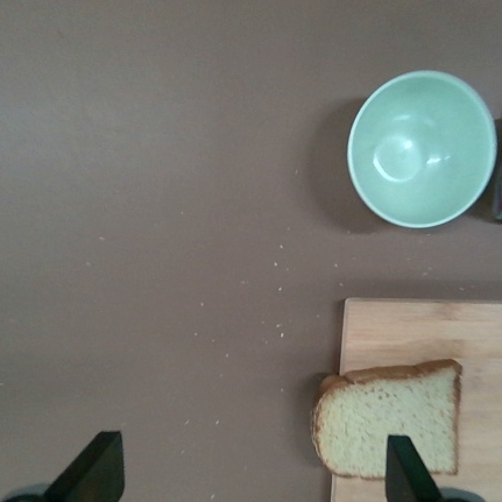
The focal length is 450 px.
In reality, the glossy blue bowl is twelve centimetres wide.
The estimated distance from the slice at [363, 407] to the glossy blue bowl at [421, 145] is twenty-four centimetres.
